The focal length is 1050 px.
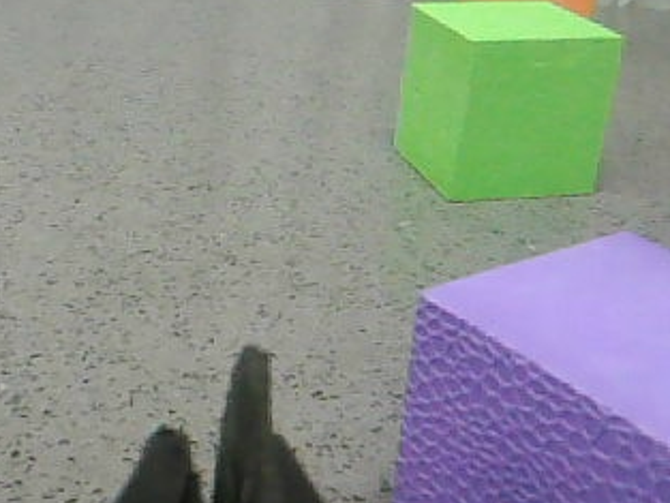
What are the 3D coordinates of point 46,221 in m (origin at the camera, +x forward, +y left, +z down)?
(0.358, 0.101, -0.011)

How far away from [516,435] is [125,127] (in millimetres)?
303

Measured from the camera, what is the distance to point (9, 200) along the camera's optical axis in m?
0.37

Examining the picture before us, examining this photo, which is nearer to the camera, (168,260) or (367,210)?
(168,260)

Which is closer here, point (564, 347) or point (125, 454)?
point (564, 347)

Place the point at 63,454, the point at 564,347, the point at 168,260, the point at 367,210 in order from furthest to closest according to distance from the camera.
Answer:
the point at 367,210 → the point at 168,260 → the point at 63,454 → the point at 564,347

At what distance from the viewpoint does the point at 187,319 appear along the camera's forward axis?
1.002 feet

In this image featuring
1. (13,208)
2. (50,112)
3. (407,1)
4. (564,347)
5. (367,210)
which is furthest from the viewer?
(407,1)

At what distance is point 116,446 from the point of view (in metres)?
0.25

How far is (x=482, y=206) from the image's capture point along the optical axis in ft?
1.32

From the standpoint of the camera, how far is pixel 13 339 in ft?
0.94

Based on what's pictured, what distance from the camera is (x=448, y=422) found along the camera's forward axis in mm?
207

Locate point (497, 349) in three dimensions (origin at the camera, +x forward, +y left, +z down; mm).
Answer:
(192, -29, 18)

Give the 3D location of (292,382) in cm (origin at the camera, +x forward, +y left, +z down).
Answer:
(28.0, 1.1, 3.5)

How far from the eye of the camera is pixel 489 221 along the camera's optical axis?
390mm

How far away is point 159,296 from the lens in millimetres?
316

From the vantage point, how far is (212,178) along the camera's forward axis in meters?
0.41

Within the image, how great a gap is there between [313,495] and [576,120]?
324 millimetres

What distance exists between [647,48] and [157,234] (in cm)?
39.4

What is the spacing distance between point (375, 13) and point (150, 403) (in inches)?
18.71

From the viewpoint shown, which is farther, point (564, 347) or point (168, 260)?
point (168, 260)

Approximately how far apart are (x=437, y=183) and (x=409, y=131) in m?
0.03

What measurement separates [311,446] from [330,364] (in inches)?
1.51
